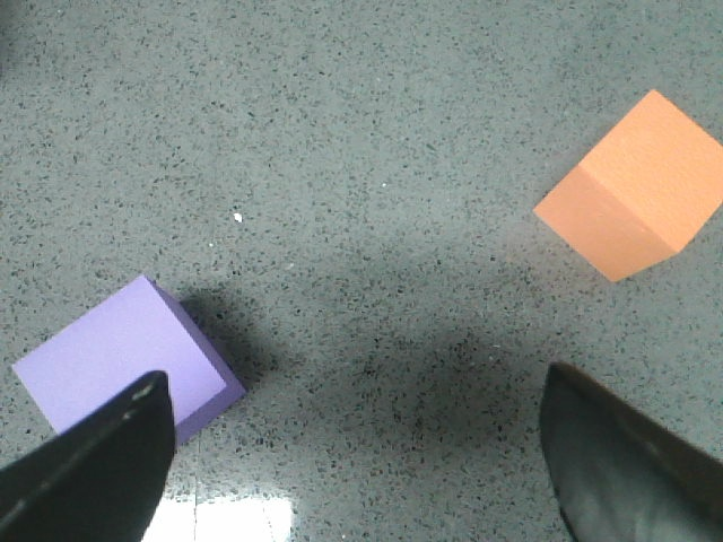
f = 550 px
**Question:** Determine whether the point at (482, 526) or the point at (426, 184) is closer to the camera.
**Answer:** The point at (482, 526)

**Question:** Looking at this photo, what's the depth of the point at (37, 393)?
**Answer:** 22.0cm

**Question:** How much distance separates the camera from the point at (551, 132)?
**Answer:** 33.5cm

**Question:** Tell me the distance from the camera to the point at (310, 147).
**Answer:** 32.1cm

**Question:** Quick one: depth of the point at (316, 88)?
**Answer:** 33.2cm

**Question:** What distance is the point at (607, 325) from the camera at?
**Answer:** 30.5cm

